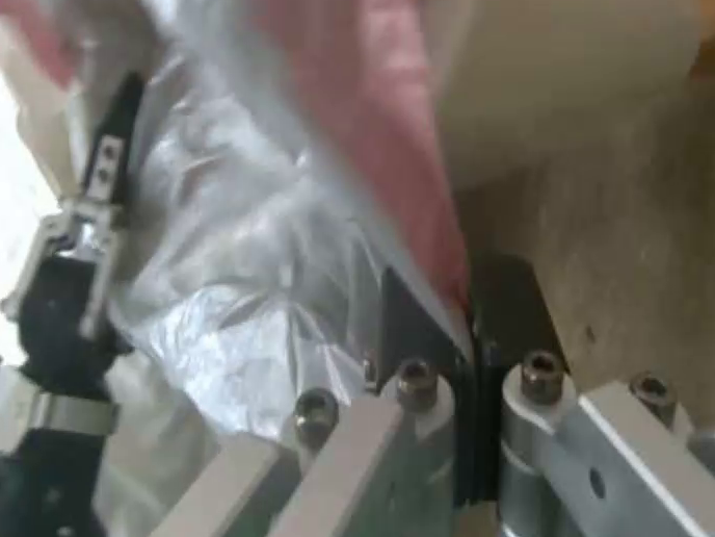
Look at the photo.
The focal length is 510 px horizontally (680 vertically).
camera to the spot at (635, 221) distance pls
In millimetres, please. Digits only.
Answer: 572
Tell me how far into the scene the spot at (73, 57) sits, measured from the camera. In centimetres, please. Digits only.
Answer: 28
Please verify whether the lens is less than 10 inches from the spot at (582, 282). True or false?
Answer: False
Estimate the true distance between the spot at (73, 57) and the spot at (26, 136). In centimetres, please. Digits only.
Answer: 8
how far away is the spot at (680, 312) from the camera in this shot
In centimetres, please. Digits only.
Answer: 51
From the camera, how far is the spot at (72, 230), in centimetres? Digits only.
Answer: 26
